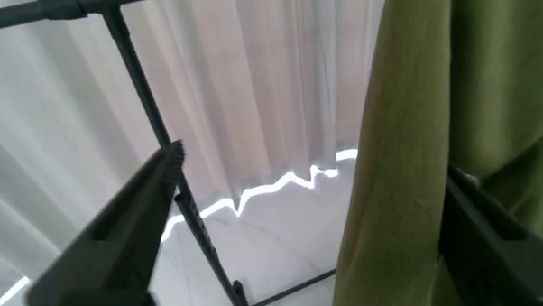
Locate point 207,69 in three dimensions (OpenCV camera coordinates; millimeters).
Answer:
(-247, -321, 1126)

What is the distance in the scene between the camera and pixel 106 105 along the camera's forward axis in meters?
1.081

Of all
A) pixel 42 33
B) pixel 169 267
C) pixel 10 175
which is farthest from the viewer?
pixel 169 267

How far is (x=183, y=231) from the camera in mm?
1420

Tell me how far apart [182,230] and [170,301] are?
0.345 m

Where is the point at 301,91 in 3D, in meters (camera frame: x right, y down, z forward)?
(0.134, -0.272, 1.315)

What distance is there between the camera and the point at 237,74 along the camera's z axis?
117.5 centimetres

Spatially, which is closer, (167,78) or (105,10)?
(105,10)

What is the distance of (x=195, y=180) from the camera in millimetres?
1372

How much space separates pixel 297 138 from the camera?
144.5cm

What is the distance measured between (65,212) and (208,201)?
2.029ft

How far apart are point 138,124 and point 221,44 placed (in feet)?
1.496

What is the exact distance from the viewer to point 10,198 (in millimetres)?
1071

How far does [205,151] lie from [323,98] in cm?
58.9

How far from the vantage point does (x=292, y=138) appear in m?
1.450

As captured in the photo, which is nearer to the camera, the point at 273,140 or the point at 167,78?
the point at 167,78

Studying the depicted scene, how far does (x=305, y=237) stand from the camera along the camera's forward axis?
1318mm

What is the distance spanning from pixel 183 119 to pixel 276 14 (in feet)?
1.790

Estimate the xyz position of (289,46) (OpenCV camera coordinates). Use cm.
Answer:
(7.4, -42.7, 118.6)

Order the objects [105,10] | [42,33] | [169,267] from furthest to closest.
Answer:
1. [169,267]
2. [42,33]
3. [105,10]

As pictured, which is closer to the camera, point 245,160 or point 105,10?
point 105,10

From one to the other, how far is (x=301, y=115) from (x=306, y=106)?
0.046 m

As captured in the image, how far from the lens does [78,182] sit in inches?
46.29
